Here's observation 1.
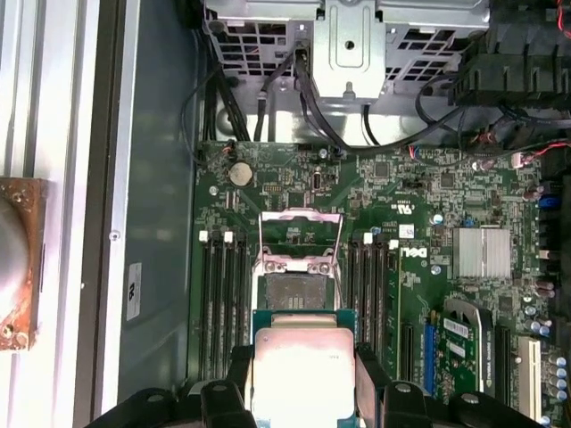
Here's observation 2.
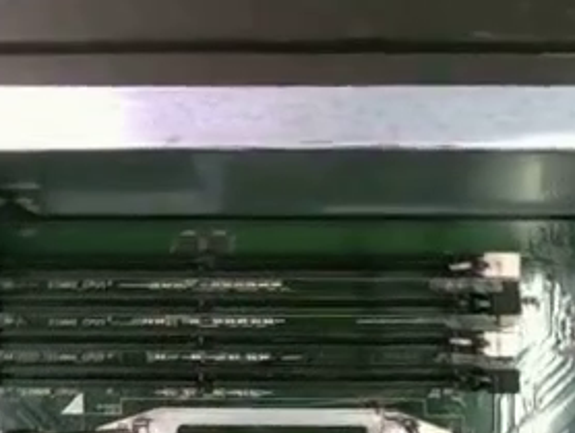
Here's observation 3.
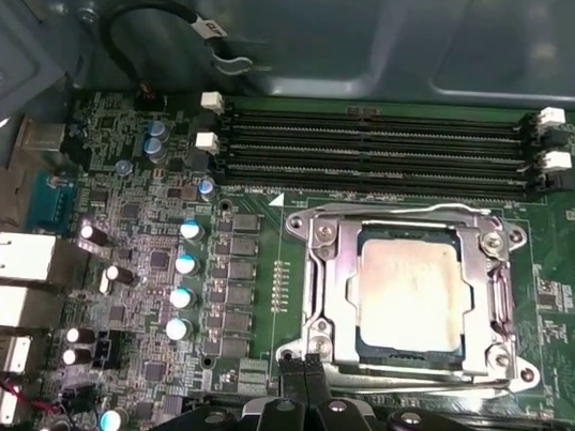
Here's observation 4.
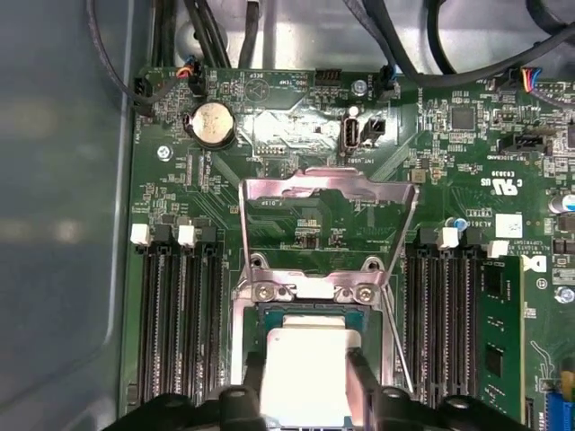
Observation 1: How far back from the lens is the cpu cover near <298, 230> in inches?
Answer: 12.1
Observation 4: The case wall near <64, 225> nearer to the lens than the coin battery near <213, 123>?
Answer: yes
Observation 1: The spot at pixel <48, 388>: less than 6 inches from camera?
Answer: no
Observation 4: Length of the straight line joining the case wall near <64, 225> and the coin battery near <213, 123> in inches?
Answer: 3.1
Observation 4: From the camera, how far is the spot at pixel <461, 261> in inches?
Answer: 6.5
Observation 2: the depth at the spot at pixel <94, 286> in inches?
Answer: 8.9
